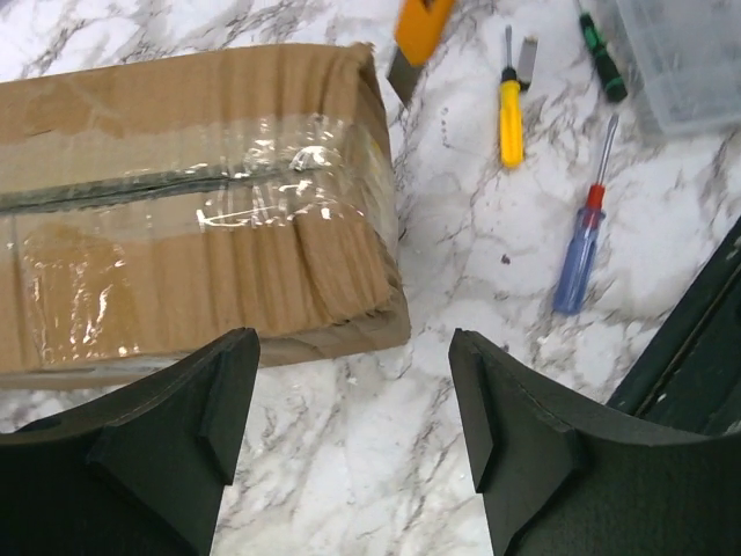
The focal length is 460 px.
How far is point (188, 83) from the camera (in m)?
0.22
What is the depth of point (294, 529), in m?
0.37
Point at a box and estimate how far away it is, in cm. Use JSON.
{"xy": [202, 196], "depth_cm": 19.9}
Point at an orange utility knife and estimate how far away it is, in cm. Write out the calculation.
Location: (423, 17)
Edges: (396, 42), (432, 53)
Apparent size = sqrt((432 - 396)**2 + (53 - 42)**2) = 38 px
Physical size ~ 1.8 cm
Depth = focal length * physical size / apparent size = 460 * 1.8 / 38 = 21.8 cm
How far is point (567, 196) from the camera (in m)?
0.42
